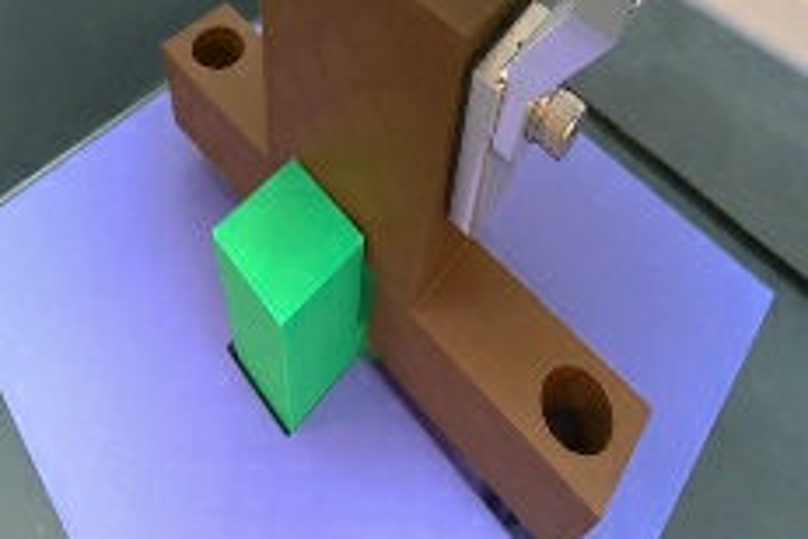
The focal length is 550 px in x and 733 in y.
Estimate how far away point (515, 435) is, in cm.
13.7
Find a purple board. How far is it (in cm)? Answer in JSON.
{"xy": [204, 533], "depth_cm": 16.2}
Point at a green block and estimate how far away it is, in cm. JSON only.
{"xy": [292, 260], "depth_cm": 14.6}
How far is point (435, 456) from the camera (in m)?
0.177
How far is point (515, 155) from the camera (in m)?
0.111
